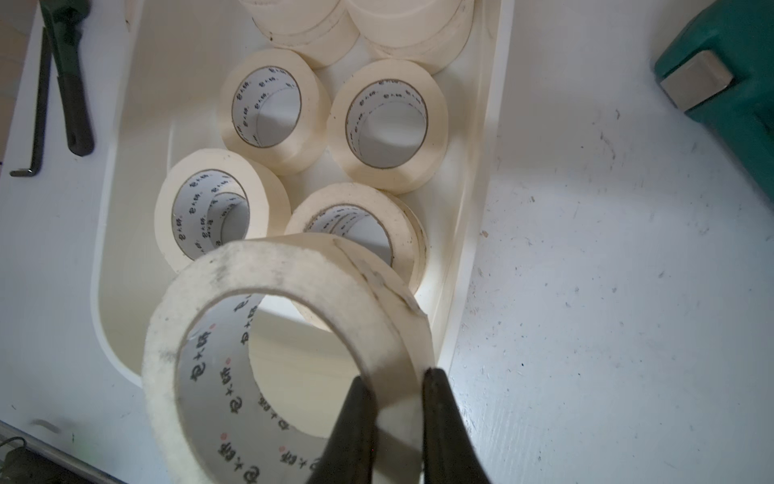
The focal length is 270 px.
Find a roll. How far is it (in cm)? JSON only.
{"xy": [396, 167], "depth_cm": 25.3}
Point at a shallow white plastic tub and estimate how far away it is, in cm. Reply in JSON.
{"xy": [194, 37], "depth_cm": 28.6}
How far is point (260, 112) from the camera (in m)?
0.320
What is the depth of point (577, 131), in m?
0.262
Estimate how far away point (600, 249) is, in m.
0.255
